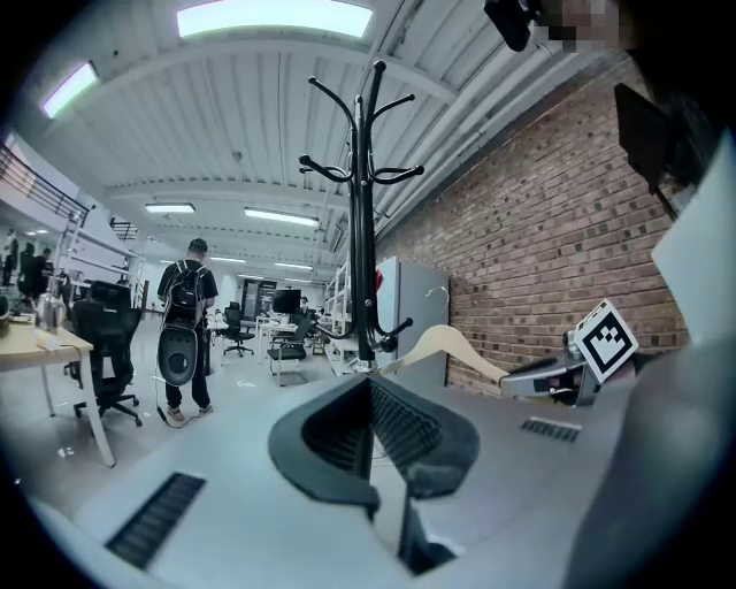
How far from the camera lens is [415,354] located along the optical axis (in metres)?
0.306

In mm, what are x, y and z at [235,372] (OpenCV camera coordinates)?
(-2145, 1296, 2250)

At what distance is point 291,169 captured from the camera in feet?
6.374

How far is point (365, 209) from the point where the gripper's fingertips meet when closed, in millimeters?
303

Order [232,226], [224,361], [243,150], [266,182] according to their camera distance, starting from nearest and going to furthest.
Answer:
[243,150], [266,182], [224,361], [232,226]

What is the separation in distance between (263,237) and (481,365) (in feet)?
15.525

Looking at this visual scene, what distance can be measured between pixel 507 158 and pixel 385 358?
5.821 feet

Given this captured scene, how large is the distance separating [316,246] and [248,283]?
2.485 m

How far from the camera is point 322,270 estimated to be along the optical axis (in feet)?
15.308

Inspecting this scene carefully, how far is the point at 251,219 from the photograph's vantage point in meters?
3.109

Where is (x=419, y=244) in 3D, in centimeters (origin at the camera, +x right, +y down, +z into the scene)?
(61.9, -57.9, 201.5)

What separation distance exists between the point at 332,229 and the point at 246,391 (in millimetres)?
3427

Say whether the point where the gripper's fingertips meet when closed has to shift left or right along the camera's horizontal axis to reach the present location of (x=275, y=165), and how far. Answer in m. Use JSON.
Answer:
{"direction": "left", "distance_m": 1.227}

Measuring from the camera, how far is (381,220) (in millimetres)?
2556

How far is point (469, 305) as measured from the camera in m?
1.241

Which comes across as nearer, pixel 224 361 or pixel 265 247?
pixel 224 361

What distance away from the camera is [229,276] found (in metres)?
4.083

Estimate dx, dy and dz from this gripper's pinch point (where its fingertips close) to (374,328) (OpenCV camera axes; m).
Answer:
(0.003, 0.012, 0.195)

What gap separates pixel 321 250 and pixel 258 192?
232.5 cm

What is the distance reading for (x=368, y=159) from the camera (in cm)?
33.3

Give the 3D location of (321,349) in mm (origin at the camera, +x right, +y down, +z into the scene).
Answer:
(-1236, 1516, 4386)

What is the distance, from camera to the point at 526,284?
0.836 metres

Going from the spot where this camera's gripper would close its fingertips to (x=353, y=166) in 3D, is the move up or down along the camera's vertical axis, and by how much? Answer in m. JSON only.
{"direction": "up", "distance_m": 0.330}

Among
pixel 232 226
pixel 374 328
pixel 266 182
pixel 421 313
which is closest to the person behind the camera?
pixel 374 328

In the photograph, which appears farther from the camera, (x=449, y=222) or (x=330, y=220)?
(x=330, y=220)

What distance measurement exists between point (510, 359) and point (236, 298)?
5553mm

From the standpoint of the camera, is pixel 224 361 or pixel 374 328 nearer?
pixel 374 328
